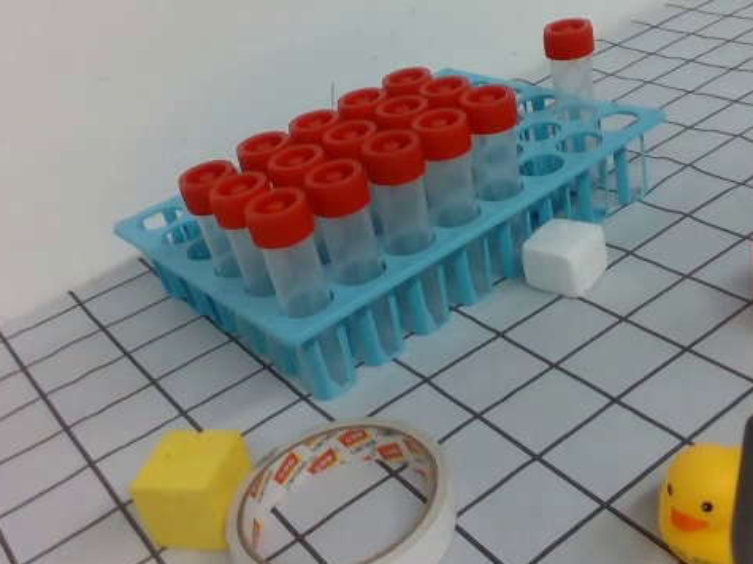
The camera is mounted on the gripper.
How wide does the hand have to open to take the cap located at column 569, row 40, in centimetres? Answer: roughly 2.8 cm
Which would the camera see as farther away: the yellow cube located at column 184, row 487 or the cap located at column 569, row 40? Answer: Looks like the cap.
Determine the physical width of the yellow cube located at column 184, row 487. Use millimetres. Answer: The yellow cube located at column 184, row 487: about 40 mm.
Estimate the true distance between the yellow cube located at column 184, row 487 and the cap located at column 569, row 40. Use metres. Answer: That's roughly 0.319 m.
